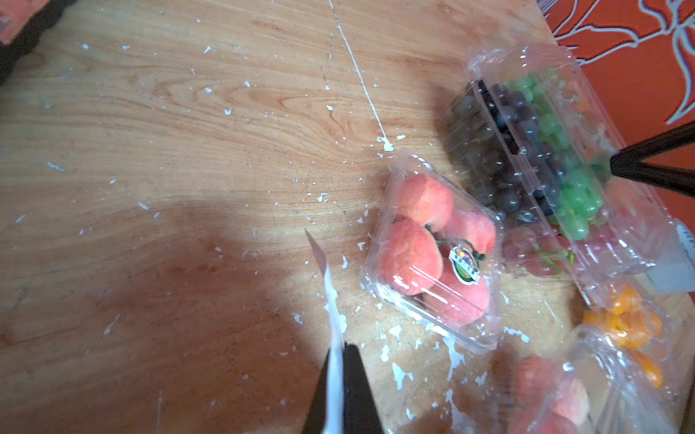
distance camera the small peach box at [433, 253]
Answer: roughly 6.6 in
distance camera the white sticker sheet at [329, 302]
Answer: roughly 6.7 in
distance camera the table at [155, 118]
Answer: roughly 5.9 in
distance camera the big peach box at [551, 408]
Answer: roughly 6.5 in
distance camera the surface at [332, 354]
Answer: roughly 3.5 in
distance camera the surface at [362, 419]
Answer: roughly 2.6 in
Is the surface at [157, 321] more in the foreground than the surface at [438, 125]?
Answer: yep
